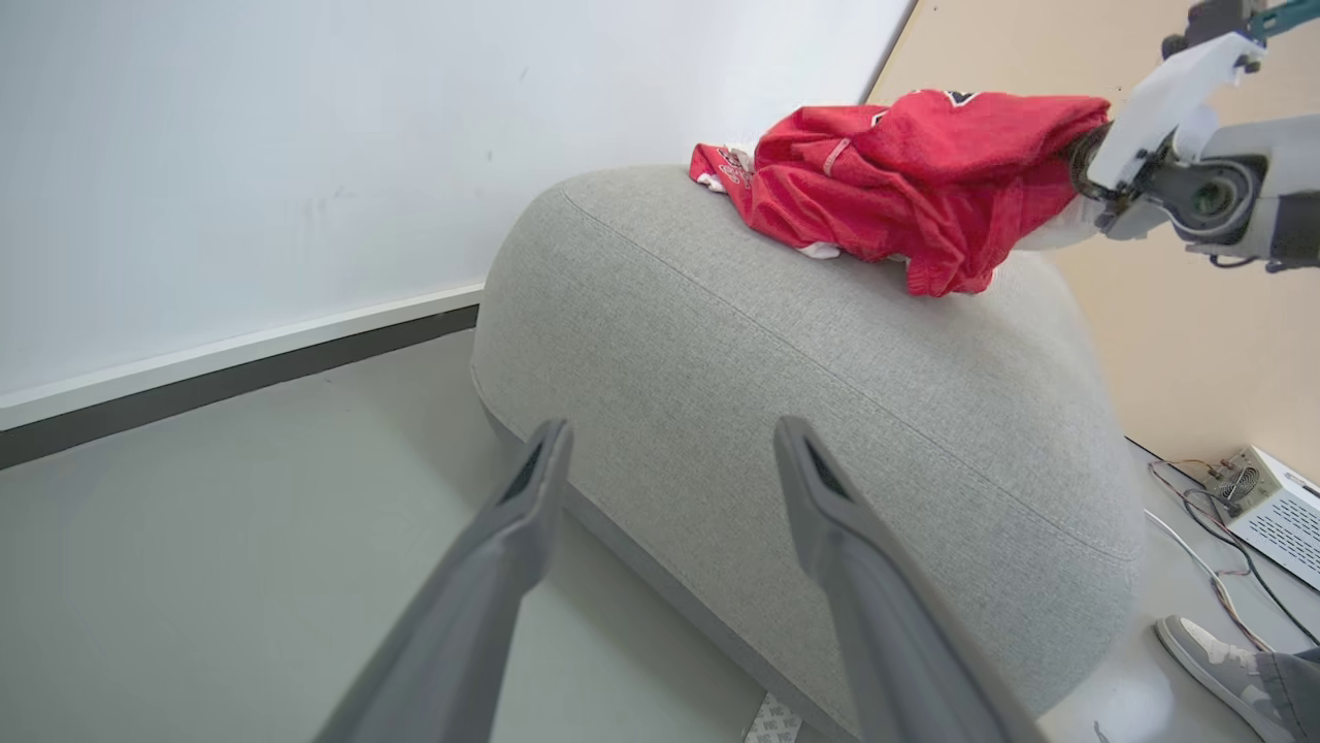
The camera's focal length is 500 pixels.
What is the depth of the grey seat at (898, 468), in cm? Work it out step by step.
Actual size ≈ 50.4 cm
Edges: (571, 178), (1106, 652)
Size in the image = √((1106 - 571)² + (652 - 178)²) = 715 px
Distance = focal length × actual size / size in the image = 500 × 50.4 / 715 = 35.2 cm
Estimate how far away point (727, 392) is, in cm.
34.4
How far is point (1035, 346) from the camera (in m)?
0.406
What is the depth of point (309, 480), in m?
0.480
